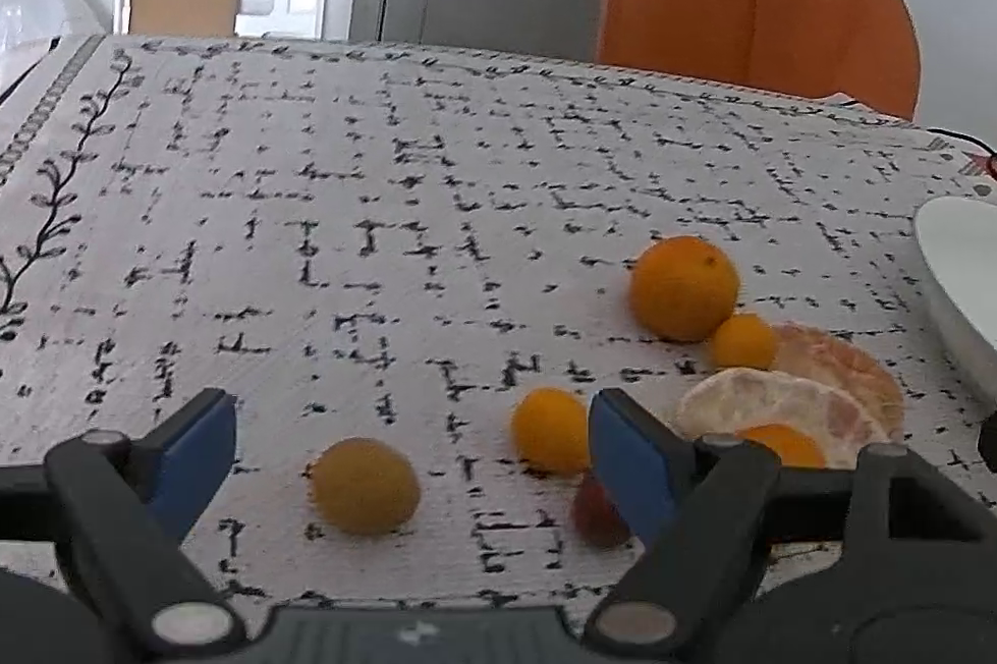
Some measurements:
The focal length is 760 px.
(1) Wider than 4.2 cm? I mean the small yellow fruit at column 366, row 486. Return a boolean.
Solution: False
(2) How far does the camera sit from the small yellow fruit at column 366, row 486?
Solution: Approx. 18.2 cm
